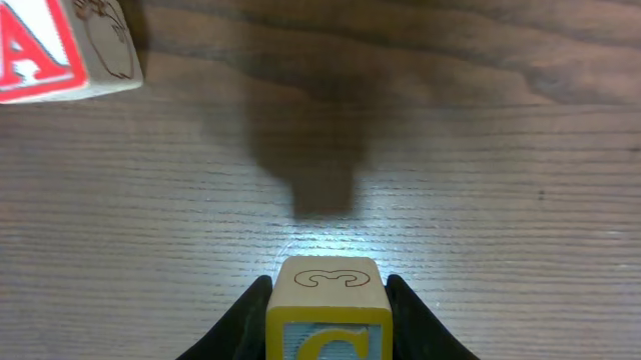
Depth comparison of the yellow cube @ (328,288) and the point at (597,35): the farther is the point at (597,35).
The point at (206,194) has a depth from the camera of 13 cm.
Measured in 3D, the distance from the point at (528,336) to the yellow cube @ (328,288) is 13 cm.
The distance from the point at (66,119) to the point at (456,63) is 15 cm.
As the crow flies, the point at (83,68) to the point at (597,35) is 17 cm.
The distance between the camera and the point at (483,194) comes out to 13 cm.
